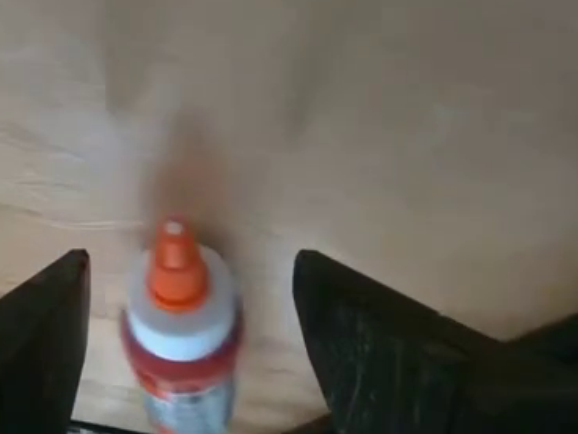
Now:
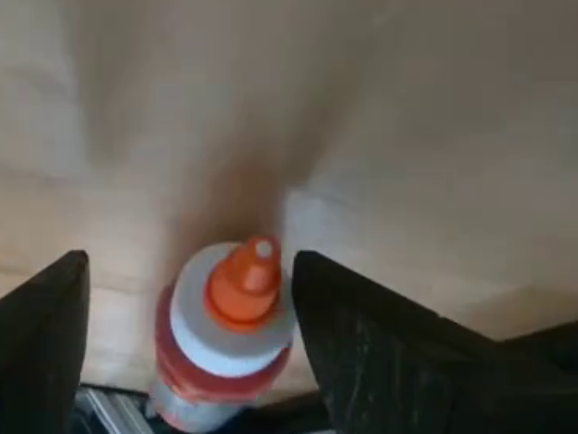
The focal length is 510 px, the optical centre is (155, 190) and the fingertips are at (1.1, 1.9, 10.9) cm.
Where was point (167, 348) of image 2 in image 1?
[136, 351]
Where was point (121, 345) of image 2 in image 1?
[115, 378]
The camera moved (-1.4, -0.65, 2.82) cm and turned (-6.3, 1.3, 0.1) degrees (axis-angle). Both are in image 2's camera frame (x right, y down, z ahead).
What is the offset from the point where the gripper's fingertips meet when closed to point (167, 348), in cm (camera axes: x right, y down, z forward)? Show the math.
Same point in image 1: (136, 351)
Lens distortion: small
Corrected for the turn = (136, 351) rotated by (6.3, -1.3, -0.1) degrees = (125, 291)
Parallax in y = 291 - 348 = -57 px
Pixels from centre = 291 - 190 = 101 px
Depth = (focal length × move down - pixels from centre × move ahead) / parallax = (510 × (-0.65) - 101 × 2.82) / (-57) = (-331.5 - 284.82) / (-57) = -616.32 / (-57) = 10.8 cm
Right of the camera = (x - centre x) × depth / focal length = (167 - 155) × 10.8 / 510 = 0.3 cm
Down from the camera = (y - centre y) × depth / focal length = (348 - 190) × 10.8 / 510 = 3.3 cm
Offset = (right, down, depth) - fingertips = (0.3, 3.3, 10.8) - (1.1, 1.9, 10.9) = (-0.8, 1.4, -0.1) cm
Between the fingers? maybe
